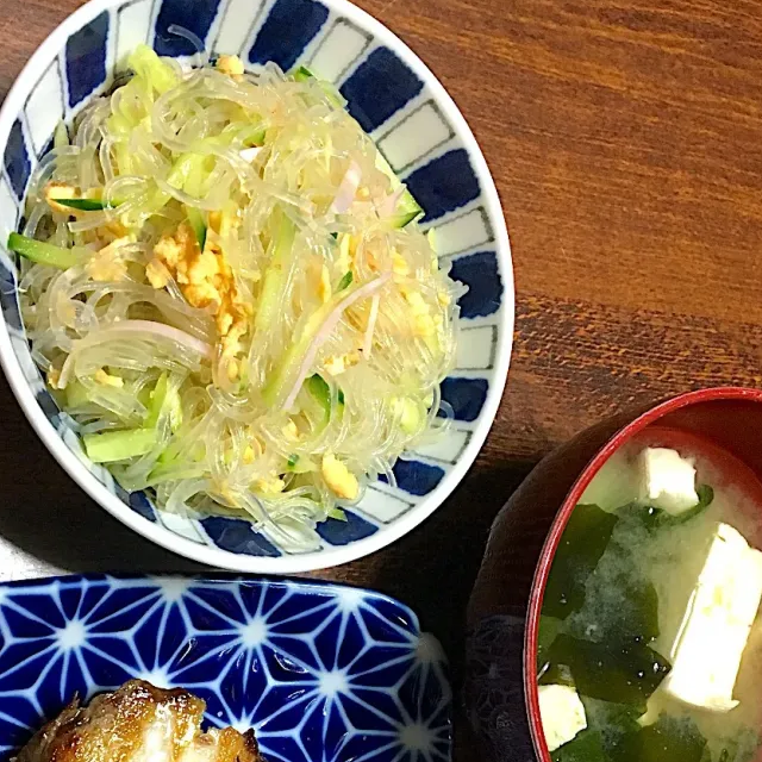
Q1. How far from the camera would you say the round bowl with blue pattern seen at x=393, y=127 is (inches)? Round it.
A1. The camera sees the round bowl with blue pattern seen at x=393, y=127 at a depth of 17 inches.

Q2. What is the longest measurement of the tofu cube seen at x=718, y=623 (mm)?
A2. The longest side of the tofu cube seen at x=718, y=623 is approximately 43 millimetres.

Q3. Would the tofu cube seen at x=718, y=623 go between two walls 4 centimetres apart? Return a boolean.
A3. True

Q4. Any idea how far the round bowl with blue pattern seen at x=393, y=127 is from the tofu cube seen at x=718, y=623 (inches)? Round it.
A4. The actual distance between the round bowl with blue pattern seen at x=393, y=127 and the tofu cube seen at x=718, y=623 is close to 6 inches.

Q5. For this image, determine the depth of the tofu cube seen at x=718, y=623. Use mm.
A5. The depth of the tofu cube seen at x=718, y=623 is 449 millimetres.

